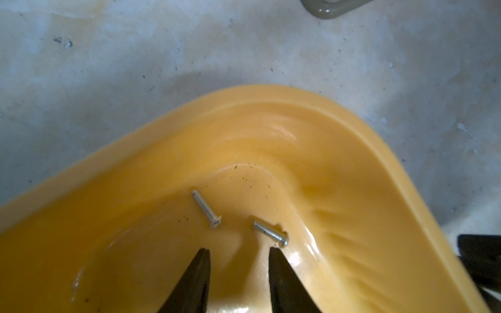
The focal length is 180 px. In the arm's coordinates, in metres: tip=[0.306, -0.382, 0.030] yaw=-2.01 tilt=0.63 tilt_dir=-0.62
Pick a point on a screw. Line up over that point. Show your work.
Screw: pixel (214, 218)
Spot straight below the gripper: (244, 248)
Gap right in the picture ≈ -0.018 m
Gap up in the picture ≈ 0.016 m
Picture right, in the arm's axes = (cos(yaw), sin(yaw)) = (cos(-2.01), sin(-2.01)) = (-0.425, -0.905)
Picture up, in the arm's axes = (-sin(yaw), cos(yaw)) = (0.905, -0.425)
Move = gap right * picture right + gap up * picture up = -0.018 * (-0.425, -0.905) + 0.016 * (0.905, -0.425) = (0.022, 0.009) m
New position = tip + move = (0.306, -0.382) + (0.022, 0.009) = (0.328, -0.373) m
Distance to move = sqrt(0.022^2 + 0.009^2) = 0.024 m
Lined up before moving (within 0.02 m)? 0.024 >= 0.02, so no
